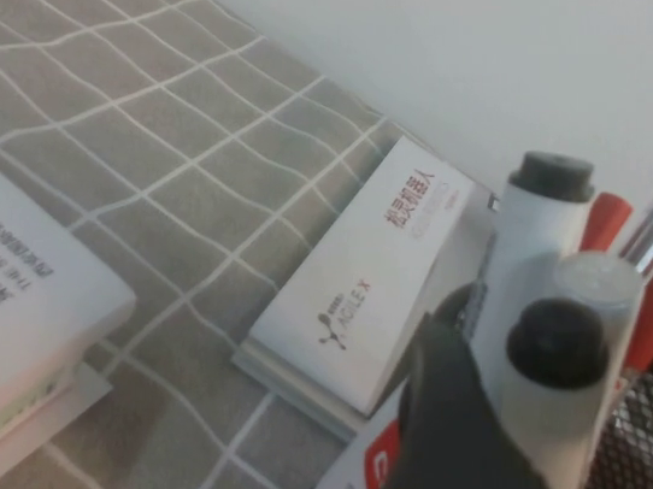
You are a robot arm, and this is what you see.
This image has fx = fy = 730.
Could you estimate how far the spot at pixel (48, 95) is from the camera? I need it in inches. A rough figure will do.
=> Approximately 13 in
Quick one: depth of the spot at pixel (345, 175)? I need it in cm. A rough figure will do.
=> Approximately 40 cm
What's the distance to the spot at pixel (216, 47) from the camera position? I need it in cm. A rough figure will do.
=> Approximately 45 cm
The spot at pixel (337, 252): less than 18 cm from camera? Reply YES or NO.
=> NO
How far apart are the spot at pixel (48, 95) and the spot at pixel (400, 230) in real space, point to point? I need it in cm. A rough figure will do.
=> Approximately 18 cm
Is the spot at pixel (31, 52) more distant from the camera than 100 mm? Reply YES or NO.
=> YES
